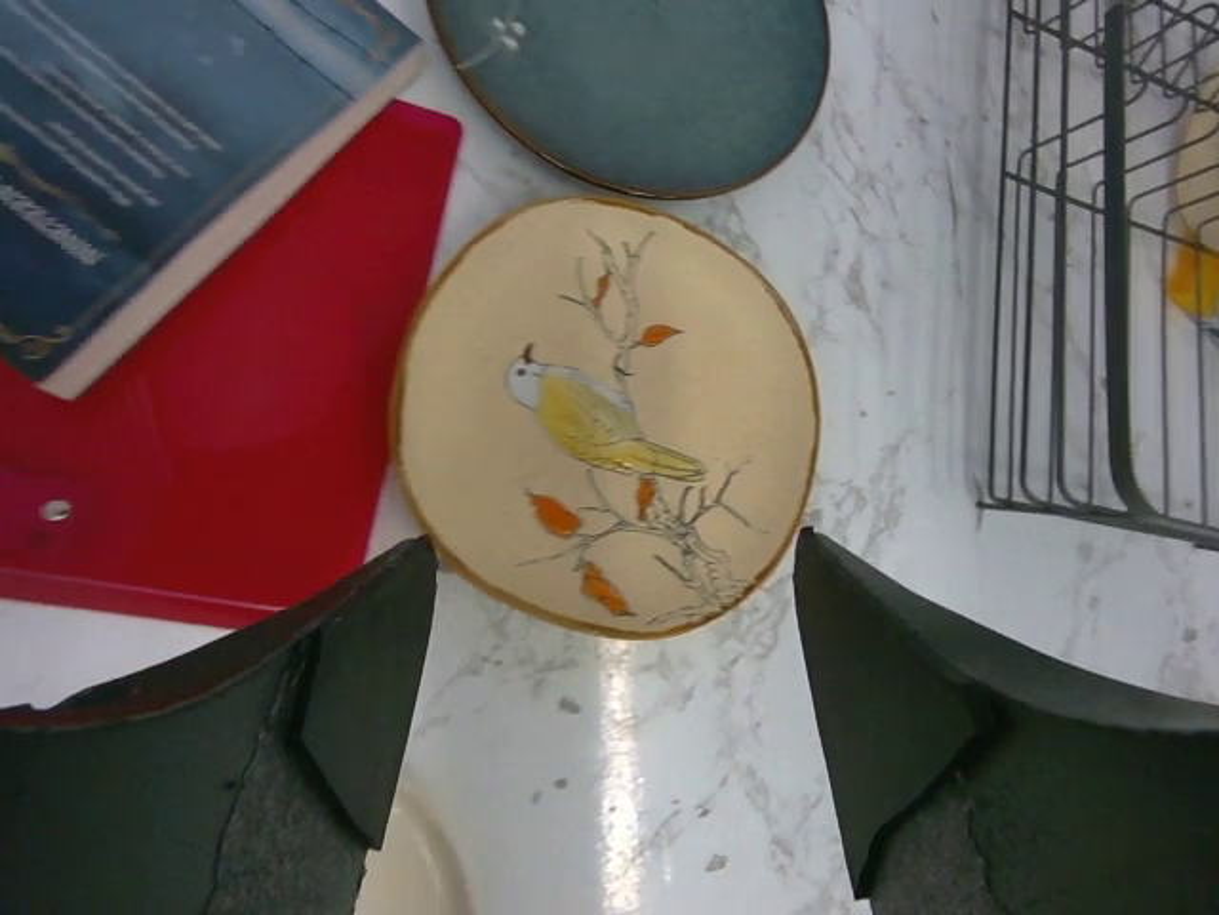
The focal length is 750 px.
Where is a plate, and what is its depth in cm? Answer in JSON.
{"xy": [606, 418], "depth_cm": 34.7}
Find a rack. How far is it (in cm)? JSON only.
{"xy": [1107, 71], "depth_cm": 37.2}
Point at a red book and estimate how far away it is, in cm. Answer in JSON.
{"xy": [214, 475], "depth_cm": 29.9}
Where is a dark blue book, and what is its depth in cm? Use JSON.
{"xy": [162, 122], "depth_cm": 29.6}
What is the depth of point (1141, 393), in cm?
47.3
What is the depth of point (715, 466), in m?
0.362
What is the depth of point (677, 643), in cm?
35.5
